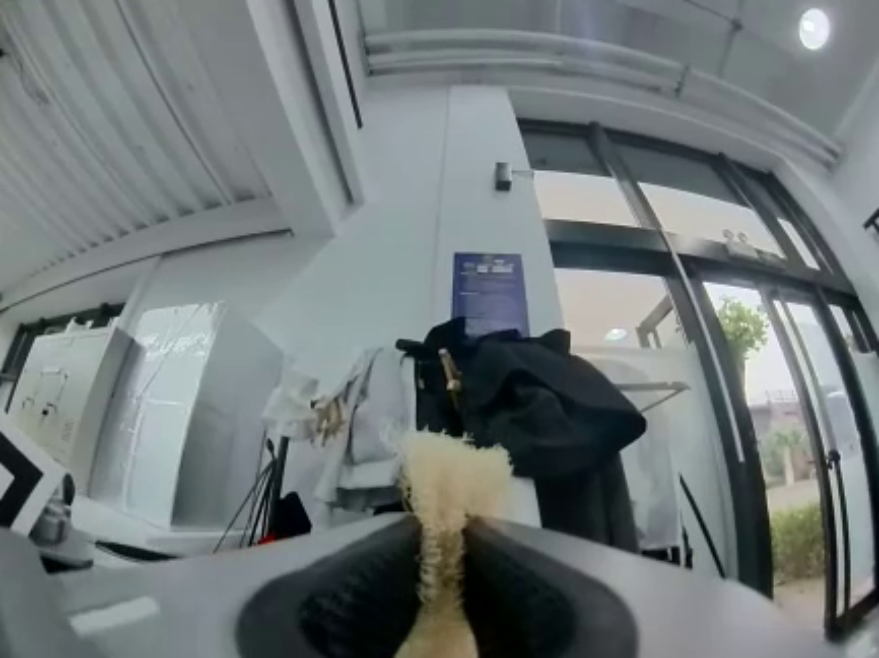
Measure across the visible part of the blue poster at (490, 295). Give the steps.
True size ≈ 29.3 cm
Opposite edges: (453, 295), (524, 295)
Apparent size = 524 - 453 = 71 px
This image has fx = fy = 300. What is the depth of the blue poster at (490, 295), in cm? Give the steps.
Depth = focal length × true size / apparent size = 300 × 29.3 / 71 = 123.8 cm
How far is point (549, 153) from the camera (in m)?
2.563
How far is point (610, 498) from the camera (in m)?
0.541
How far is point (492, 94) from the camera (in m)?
2.315
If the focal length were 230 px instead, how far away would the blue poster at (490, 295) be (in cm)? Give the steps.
Depth = focal length × true size / apparent size = 230 × 29.3 / 71 = 94.9 cm
